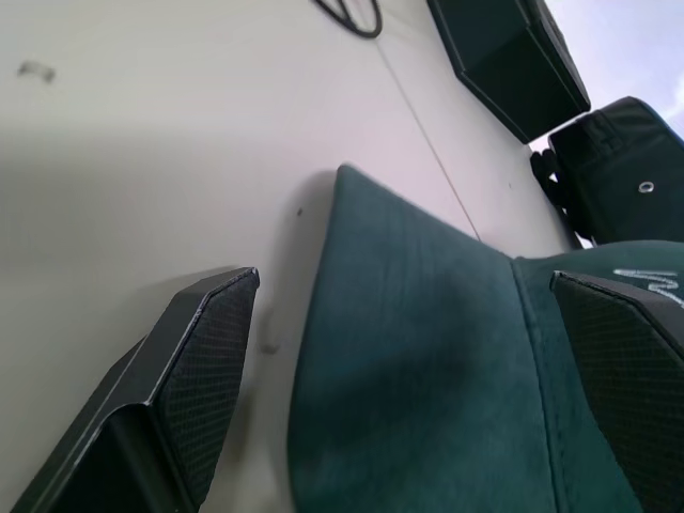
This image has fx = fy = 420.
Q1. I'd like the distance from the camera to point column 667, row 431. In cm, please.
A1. 6.5cm

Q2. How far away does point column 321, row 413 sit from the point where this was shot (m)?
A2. 0.103m

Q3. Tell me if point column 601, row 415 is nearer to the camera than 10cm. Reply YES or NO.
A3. YES

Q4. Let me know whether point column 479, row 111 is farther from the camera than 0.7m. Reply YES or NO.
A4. NO

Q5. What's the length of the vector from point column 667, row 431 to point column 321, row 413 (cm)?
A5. 6.8cm

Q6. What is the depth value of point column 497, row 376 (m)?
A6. 0.133m

